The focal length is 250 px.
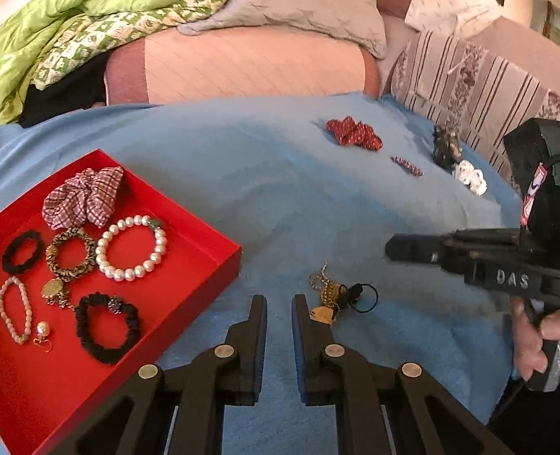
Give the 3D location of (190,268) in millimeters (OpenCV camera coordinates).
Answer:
(-73, 33, 192)

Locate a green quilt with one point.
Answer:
[59, 28]

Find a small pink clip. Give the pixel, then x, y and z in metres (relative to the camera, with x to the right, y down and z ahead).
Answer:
(407, 166), at (0.223, -0.109, 0.387)

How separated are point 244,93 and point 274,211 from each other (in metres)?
0.440

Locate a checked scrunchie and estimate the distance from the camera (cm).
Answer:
(83, 198), 18.4 cm

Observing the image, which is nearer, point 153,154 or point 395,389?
point 395,389

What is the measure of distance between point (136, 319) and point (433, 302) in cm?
25.5

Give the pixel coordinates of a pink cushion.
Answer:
(250, 64)

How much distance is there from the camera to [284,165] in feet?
1.059

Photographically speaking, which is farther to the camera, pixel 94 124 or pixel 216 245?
pixel 94 124

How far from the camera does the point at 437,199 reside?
1.115ft

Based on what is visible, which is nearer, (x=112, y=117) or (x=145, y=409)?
(x=145, y=409)

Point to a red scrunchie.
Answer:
(355, 131)

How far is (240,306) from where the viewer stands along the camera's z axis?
0.177m

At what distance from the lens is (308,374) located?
0.224 feet

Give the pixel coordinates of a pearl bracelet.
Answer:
(132, 246)

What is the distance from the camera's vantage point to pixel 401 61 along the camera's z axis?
63.6 centimetres

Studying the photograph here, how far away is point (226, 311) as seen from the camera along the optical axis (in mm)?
172

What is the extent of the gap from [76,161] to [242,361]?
0.298 metres

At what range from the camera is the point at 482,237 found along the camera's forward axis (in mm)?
150

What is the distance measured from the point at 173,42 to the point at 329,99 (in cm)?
42.9

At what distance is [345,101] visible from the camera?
621 millimetres

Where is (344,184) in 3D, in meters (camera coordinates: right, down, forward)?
(0.084, -0.056, 0.314)
